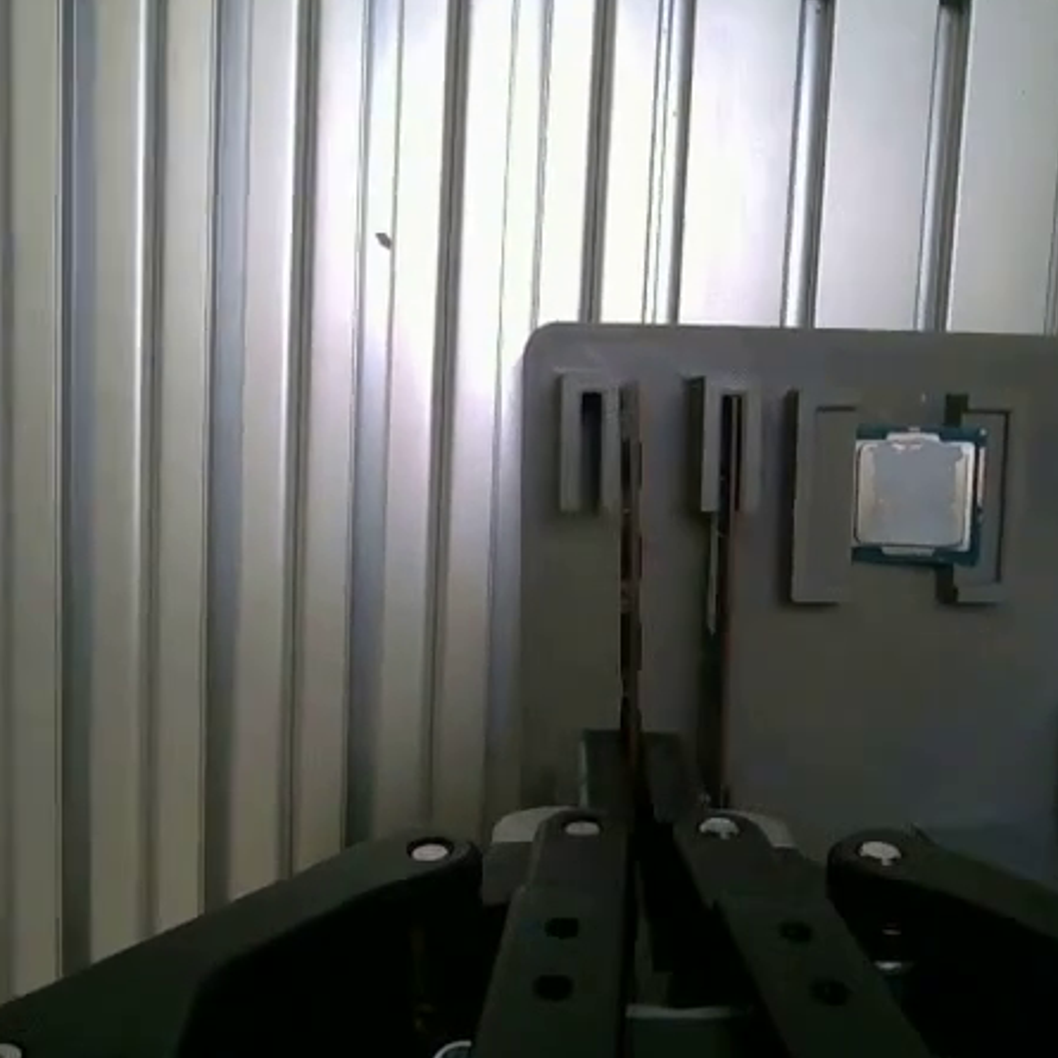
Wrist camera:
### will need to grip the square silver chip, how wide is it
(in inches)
1.3

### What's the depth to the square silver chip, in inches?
9.8

